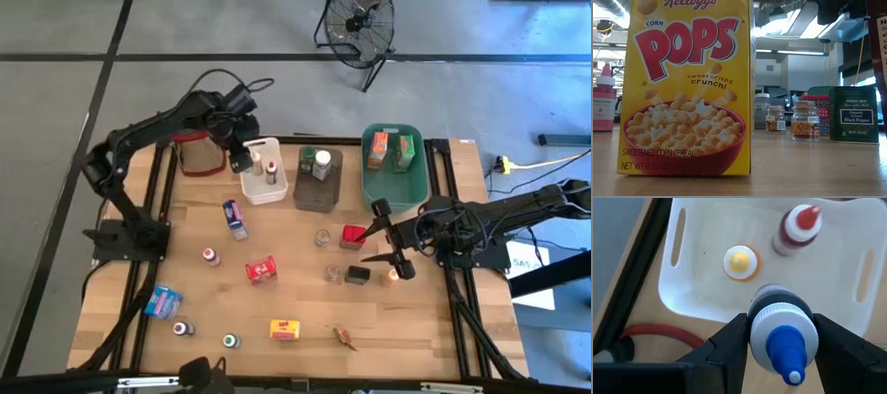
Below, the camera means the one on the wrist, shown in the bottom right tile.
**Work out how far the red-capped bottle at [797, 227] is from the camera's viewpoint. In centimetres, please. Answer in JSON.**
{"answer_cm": 16.5}

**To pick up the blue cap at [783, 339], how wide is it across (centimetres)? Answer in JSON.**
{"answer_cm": 1.2}

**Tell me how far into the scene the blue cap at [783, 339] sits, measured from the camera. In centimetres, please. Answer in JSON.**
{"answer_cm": 7.4}

